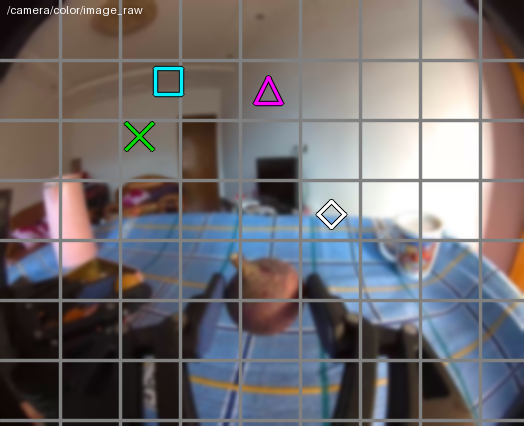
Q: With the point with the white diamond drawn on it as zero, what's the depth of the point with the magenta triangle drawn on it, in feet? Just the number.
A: 1.6
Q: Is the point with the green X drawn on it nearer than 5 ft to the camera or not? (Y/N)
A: N.
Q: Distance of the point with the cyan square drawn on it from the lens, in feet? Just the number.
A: 9.7
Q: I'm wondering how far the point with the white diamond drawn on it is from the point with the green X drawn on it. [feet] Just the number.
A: 13.3
